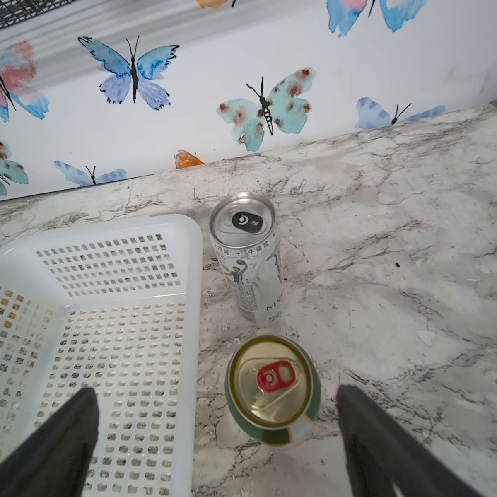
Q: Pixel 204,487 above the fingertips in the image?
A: No.
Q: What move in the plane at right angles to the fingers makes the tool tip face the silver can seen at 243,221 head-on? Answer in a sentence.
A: The horizontal and vertical correction to target the silver can seen at 243,221 is 2.4 centimetres right and 0.7 centimetres up.
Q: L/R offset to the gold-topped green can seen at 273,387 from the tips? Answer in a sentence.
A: To line the gripper up with the gold-topped green can seen at 273,387, it needs to move 3.9 centimetres right.
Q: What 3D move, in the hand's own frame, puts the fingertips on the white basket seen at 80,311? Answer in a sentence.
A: Move the gripper 18.1 centimetres left, 15.6 centimetres down and 24.0 centimetres forward.
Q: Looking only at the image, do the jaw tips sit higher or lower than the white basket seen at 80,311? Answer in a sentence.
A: In the image, the jaw tips appear lower than the white basket seen at 80,311.
